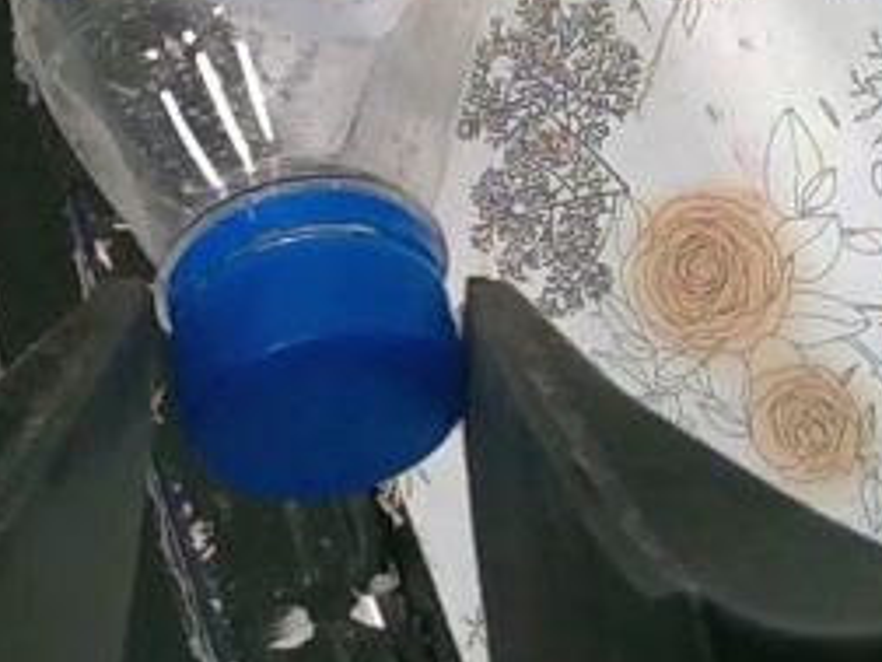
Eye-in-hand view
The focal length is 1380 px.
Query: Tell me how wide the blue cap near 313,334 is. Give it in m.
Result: approx. 0.028 m
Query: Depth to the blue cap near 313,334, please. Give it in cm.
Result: approx. 13.0 cm
